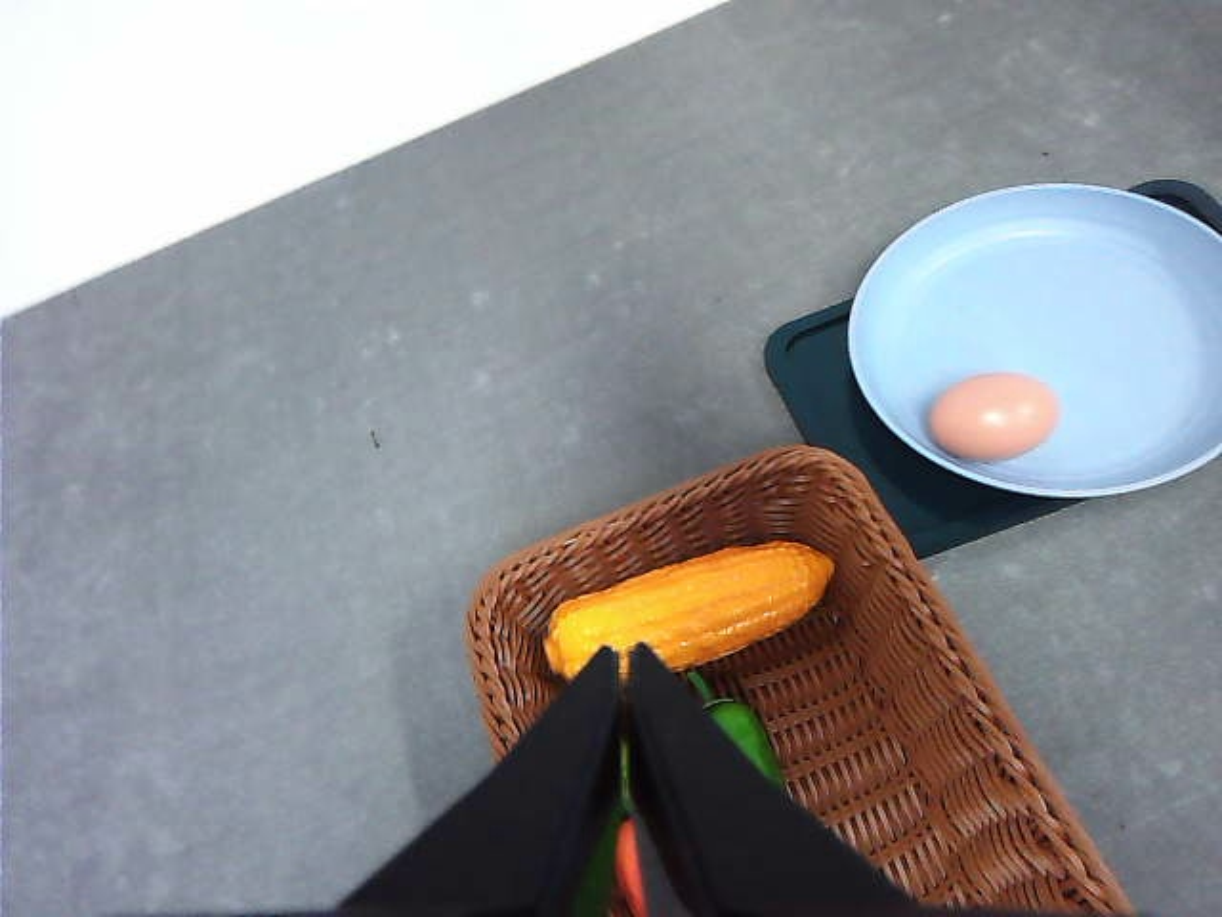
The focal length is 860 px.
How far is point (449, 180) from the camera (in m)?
0.69
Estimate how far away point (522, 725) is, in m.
0.38
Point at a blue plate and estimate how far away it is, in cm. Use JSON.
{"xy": [1083, 287], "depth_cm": 49.4}
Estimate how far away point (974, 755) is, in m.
0.34
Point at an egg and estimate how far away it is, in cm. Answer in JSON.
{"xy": [995, 415], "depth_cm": 43.3}
